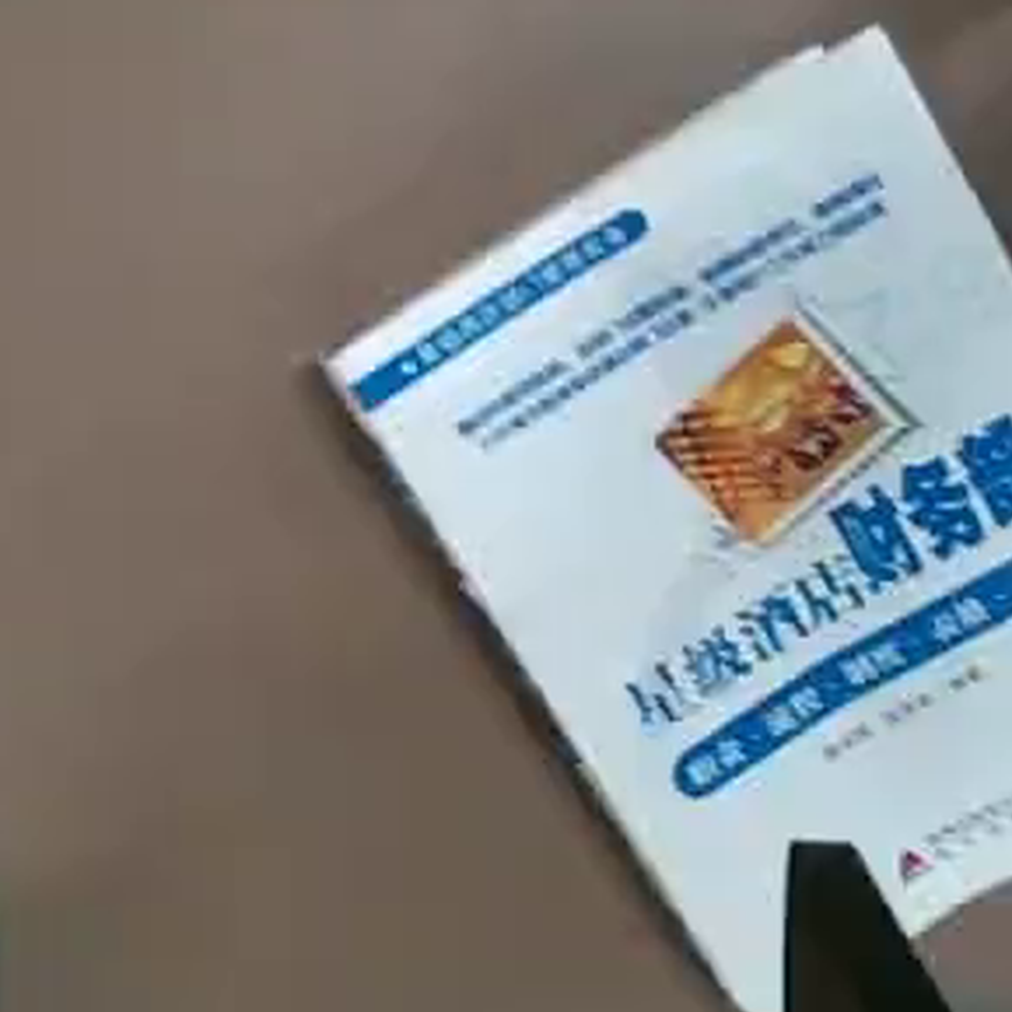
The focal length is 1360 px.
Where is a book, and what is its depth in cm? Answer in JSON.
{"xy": [758, 460], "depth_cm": 37.6}
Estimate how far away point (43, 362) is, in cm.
35.4
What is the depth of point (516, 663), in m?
0.38
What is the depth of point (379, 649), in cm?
38.1
